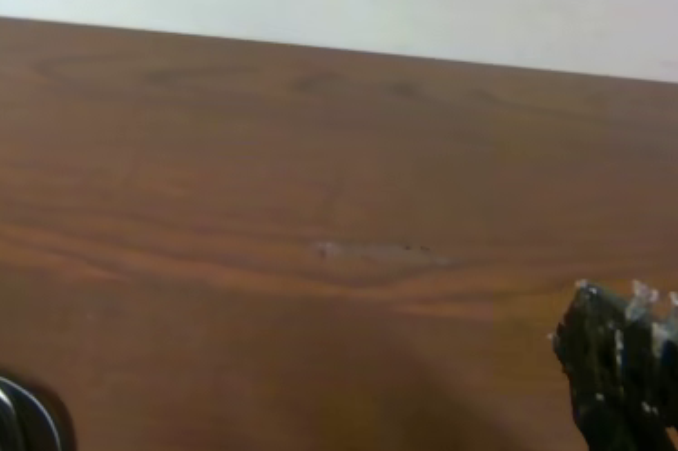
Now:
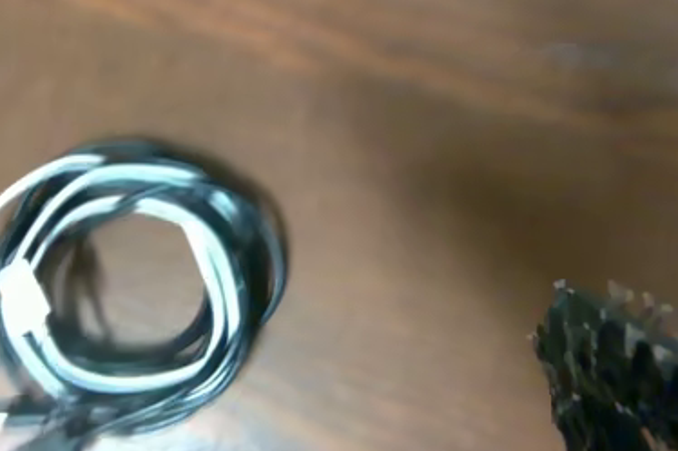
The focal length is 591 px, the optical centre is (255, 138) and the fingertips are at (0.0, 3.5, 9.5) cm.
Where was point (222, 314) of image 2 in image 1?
out of view
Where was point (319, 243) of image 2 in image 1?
[107, 433]
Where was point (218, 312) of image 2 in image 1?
out of view
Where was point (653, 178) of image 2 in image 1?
[419, 328]
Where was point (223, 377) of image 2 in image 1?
out of view
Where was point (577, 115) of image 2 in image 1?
[347, 289]
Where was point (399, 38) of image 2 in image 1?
[187, 249]
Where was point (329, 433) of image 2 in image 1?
out of view
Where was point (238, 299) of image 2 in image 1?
out of view
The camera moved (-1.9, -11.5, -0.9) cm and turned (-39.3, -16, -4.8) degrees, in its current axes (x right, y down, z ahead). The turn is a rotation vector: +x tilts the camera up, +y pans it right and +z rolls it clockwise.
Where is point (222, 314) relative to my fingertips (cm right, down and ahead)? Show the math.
In image 1: out of view, so can't triangulate
Estimated depth ~ 27.0 cm
Right of the camera = (x - centre x) * depth / focal length = (222 - 255) * 27.0 / 591 = -1.5 cm
Down from the camera = (y - centre y) * depth / focal length = (314 - 138) * 27.0 / 591 = 8.0 cm
From the fingertips = (right, down, depth) - fingertips = (-1.5, 8.0, 27.0) - (0.0, 3.5, 9.5) = (-1.5, 4.5, 17.5) cm
Would the fingertips close on that exact spot? no
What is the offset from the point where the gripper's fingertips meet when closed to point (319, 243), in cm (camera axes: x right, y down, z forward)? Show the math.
In image 1: (107, 433)
Lens distortion: small
Without the rotation = (107, 433) rotated by (39.3, 16, 4.8) degrees = (281, -5)
Shift in y = -5 - 243 = -248 px
Pixels from centre = -5 - 138 = -143 px
Depth = (focal length * move down - pixels from centre * move ahead) / shift = (591 * (-11.5) - (-143) * (-0.9)) / (-248) = (-6796.5 - 128.7) / (-248) = -6925.2 / (-248) = 27.9 cm
Right of the camera = (x - centre x) * depth / focal length = (319 - 255) * 27.9 / 591 = 3.0 cm
Down from the camera = (y - centre y) * depth / focal length = (243 - 138) * 27.9 / 591 = 5.0 cm
From the fingertips = (right, down, depth) - fingertips = (3.0, 5.0, 27.9) - (0.0, 3.5, 9.5) = (3.0, 1.5, 18.4) cm
Would the fingertips close on that exact spot? no
